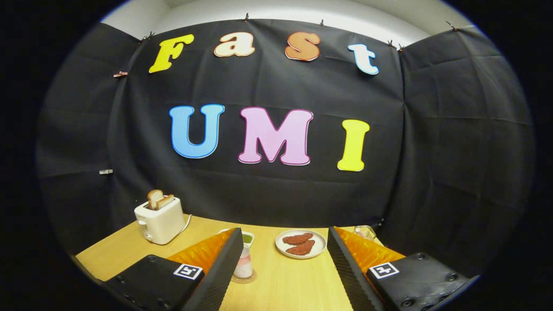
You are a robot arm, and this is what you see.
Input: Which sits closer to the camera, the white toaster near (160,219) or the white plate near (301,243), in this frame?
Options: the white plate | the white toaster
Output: the white toaster
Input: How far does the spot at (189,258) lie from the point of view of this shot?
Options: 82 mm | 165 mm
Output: 82 mm
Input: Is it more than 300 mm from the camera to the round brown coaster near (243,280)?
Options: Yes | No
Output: Yes
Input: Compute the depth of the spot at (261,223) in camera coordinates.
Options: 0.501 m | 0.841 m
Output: 0.841 m
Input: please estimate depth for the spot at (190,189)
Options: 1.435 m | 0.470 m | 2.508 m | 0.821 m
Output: 0.821 m
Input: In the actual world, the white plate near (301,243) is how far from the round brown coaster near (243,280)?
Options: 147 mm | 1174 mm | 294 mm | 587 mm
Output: 294 mm
